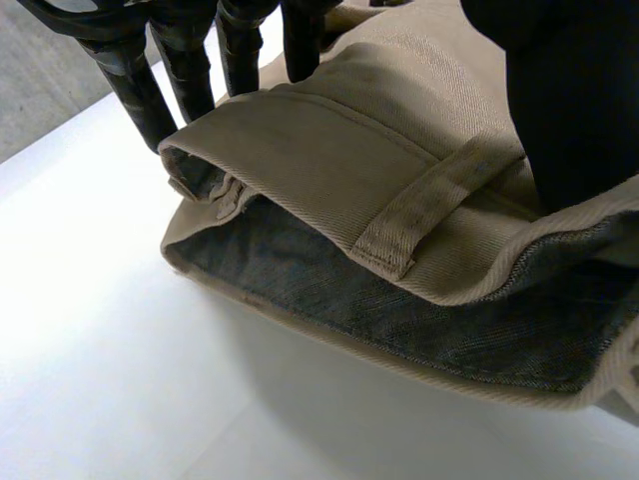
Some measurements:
### Estimate the camera's range to point [47, 110]. Use meters. Leave out the unit.
0.500

### Please compute the straight-line distance between point [69, 203] and point [56, 45]. Use meters. Leave out the unit.
0.322

### Answer this for the image: point [25, 260] closer to the camera than point [69, 203]? (Y/N)
Y

